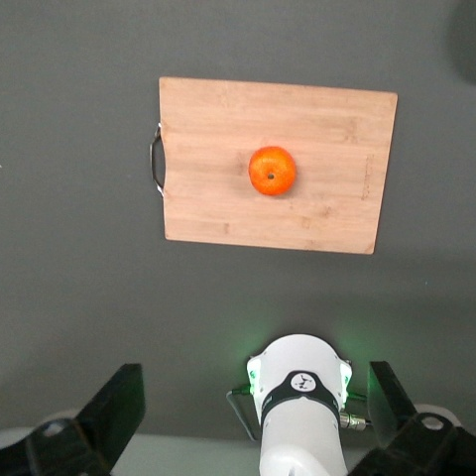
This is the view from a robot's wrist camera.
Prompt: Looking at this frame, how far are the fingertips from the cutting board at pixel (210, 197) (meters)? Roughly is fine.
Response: 0.45 meters from the fingertips.

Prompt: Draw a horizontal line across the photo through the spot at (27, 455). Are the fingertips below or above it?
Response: In the photo, the fingertips are above the spot at (27, 455).

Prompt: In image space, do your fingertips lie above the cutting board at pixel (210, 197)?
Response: No.

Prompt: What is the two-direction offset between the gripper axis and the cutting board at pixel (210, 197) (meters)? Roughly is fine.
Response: It's 0.10 meters to the left and 0.09 meters up.

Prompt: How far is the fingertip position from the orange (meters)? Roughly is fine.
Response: Approximately 0.38 meters.

